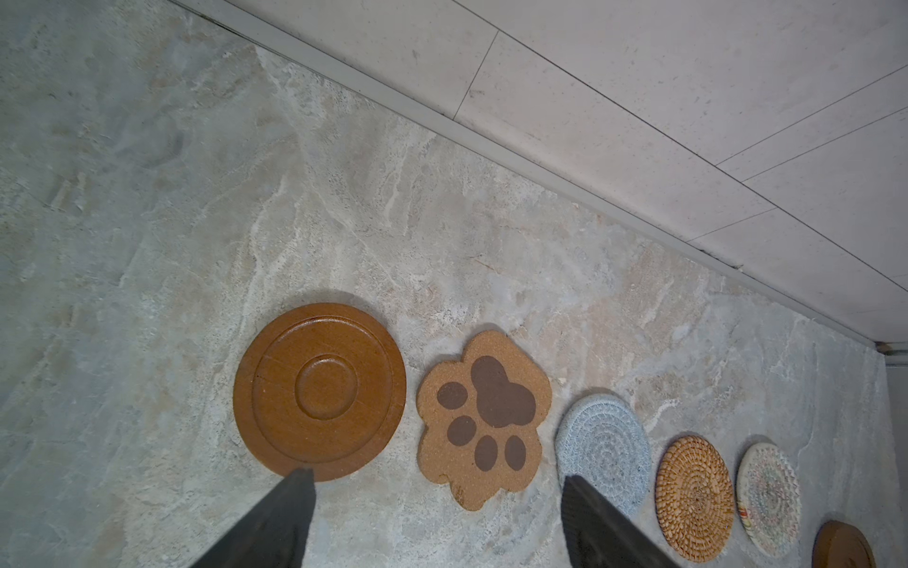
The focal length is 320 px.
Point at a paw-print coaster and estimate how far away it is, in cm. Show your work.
Pixel: (483, 417)
Edge pixels: (428, 479), (539, 368)
Apparent size = sqrt((539 - 428)**2 + (479 - 368)**2) = 157 px
True size ~ 12.2 cm
Depth = focal length * true size / apparent size = 320 * 12.2 / 157 = 24.9 cm
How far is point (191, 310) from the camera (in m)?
0.204
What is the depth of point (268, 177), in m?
0.232
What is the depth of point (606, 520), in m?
0.072
